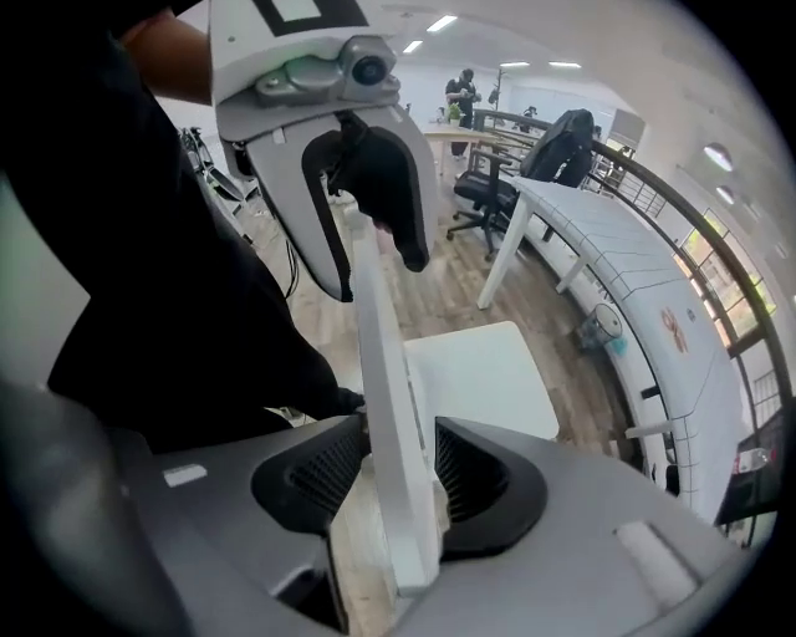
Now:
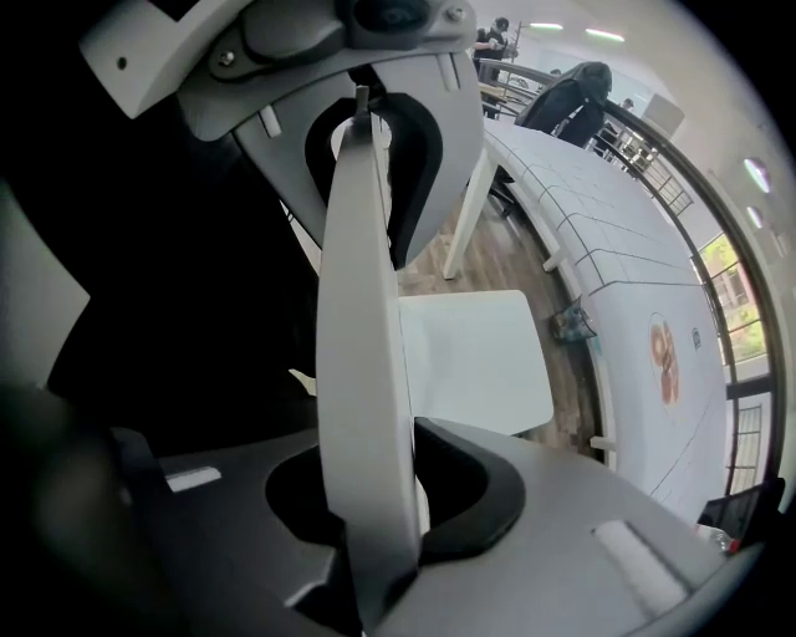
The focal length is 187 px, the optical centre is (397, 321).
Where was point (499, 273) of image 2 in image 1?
[522, 300]
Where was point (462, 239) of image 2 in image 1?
[499, 273]
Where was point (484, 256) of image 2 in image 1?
[507, 288]
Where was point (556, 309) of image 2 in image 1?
[575, 323]
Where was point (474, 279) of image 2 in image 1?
[504, 307]
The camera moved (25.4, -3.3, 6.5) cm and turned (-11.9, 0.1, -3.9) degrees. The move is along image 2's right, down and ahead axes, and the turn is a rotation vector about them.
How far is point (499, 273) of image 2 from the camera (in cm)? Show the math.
Match in image 1: (522, 300)
Lens distortion: too large to triangulate
Estimated depth ≈ 99.8 cm
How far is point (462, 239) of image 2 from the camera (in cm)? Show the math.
Match in image 1: (499, 273)
Lens distortion: too large to triangulate
Estimated depth ≈ 70.5 cm
